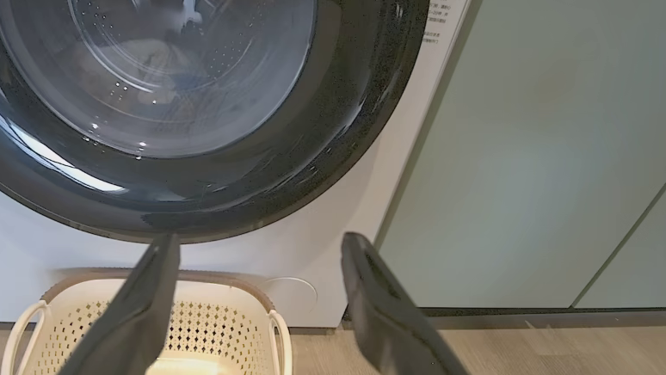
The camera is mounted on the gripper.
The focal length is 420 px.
Input: Estimate depth: the closed door seen at (152,13).
Options: 0.270 meters | 0.383 meters | 0.544 meters | 0.772 meters
Output: 0.383 meters
Input: In terms of depth, which comes first from the camera: the basket seen at (194,322) or the spot at pixel (201,216)?
Options: the basket seen at (194,322) | the spot at pixel (201,216)
Output: the spot at pixel (201,216)
Input: The spot at pixel (326,298) or the spot at pixel (662,306), farther from camera?
Options: the spot at pixel (662,306) | the spot at pixel (326,298)
Output: the spot at pixel (662,306)
Input: In this photo, does the spot at pixel (301,363) lie less than 1 meter from the point the shot was taken from?
Options: No | Yes
Output: Yes
Input: Farther one, the spot at pixel (131,169) or the spot at pixel (638,149)?
Options: the spot at pixel (638,149) | the spot at pixel (131,169)
Output: the spot at pixel (638,149)
Input: Range to the spot at pixel (497,22)?
Options: 0.454 meters | 0.212 meters
Output: 0.454 meters
Input: What's the straight distance from the closed door seen at (152,13) over to the spot at pixel (131,169)?
Options: 0.085 meters | 0.330 meters | 0.167 meters | 0.651 meters
Output: 0.167 meters
